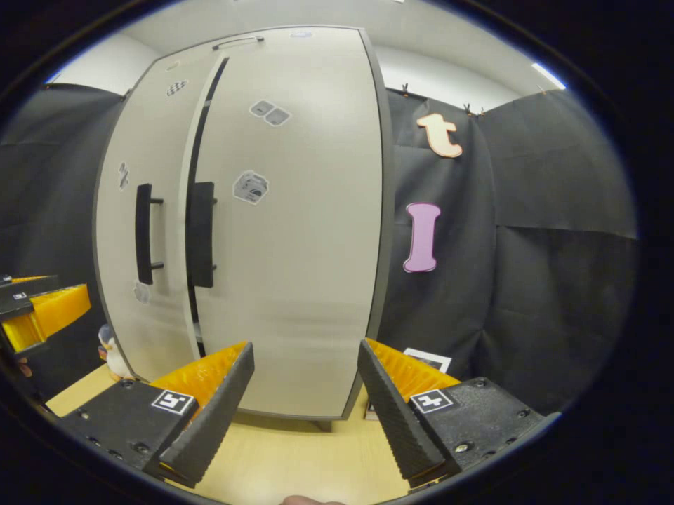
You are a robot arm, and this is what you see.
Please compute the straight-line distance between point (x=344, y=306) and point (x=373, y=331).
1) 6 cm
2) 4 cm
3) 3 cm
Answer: 1
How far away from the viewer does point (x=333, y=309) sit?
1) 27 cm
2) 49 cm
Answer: 1
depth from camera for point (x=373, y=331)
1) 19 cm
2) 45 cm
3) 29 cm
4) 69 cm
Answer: 3
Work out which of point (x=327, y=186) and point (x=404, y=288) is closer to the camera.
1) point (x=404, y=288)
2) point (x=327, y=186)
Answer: 2
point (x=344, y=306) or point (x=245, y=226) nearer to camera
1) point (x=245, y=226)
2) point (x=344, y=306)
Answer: 1
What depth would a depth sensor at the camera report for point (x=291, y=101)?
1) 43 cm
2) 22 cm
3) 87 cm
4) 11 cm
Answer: 2
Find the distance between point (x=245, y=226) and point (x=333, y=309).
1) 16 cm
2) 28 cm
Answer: 1
